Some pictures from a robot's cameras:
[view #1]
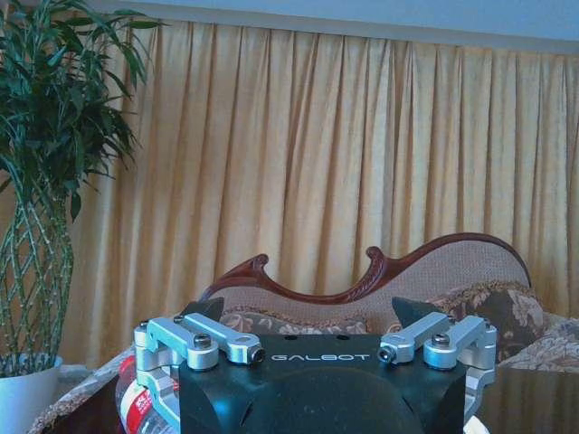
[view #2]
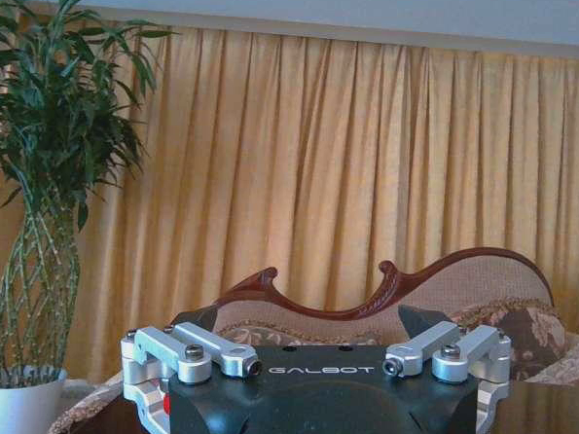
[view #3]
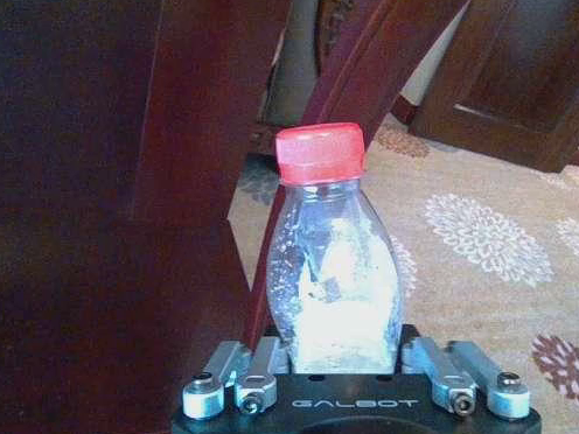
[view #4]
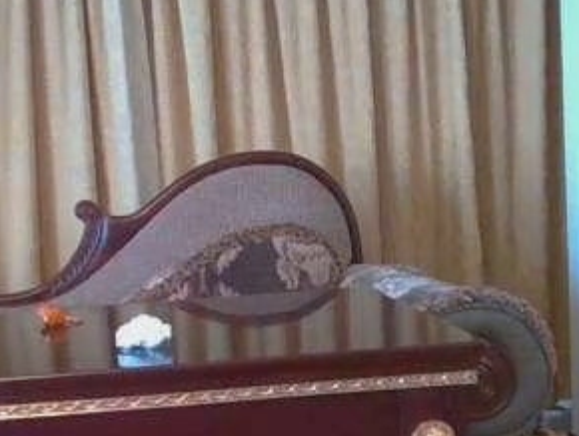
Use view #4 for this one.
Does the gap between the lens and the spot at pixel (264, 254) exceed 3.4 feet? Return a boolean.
true
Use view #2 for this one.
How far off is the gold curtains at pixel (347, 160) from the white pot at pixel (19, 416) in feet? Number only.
6.8
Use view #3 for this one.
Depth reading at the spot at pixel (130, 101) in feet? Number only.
2.3
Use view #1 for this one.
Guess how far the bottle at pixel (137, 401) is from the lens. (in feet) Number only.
1.0
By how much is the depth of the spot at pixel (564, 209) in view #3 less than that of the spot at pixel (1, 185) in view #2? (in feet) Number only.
1.8
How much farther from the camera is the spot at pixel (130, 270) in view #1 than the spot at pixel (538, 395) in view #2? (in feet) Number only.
5.4
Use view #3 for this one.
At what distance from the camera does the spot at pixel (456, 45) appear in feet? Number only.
5.8
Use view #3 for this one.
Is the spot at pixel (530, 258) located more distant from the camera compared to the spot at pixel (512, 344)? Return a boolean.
true
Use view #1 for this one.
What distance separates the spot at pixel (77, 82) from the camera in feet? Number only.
5.3
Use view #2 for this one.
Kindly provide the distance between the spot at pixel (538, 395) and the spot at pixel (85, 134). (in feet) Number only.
6.0
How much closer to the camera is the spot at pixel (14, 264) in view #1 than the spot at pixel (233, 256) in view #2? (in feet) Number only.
2.8
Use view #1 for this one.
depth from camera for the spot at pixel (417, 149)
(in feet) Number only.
7.7
